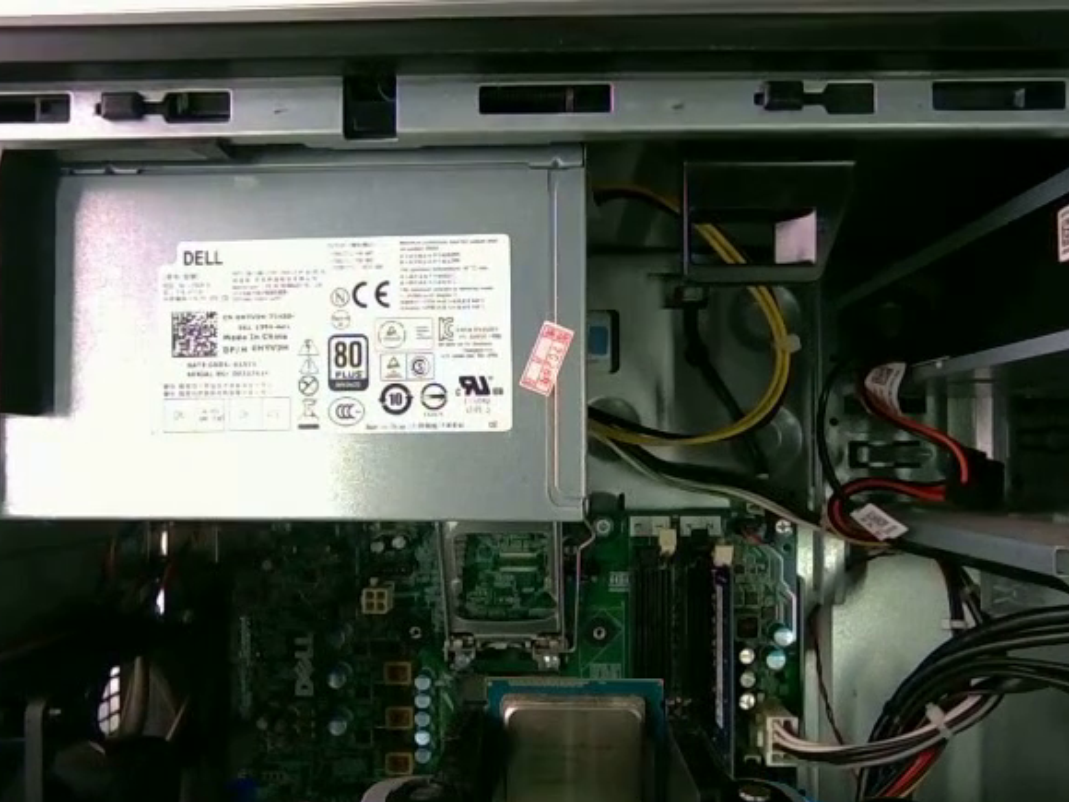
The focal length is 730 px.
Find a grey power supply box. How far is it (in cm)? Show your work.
Pixel: (305, 340)
Opposite edges: (58, 333), (568, 333)
Size in pixels = 568 - 58 = 510 px
Actual size: about 11.3 cm
Depth = focal length * actual size / size in pixels = 730 * 11.3 / 510 = 16.2 cm
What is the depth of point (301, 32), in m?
0.144
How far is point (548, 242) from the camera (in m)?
0.157
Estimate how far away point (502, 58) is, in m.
0.146
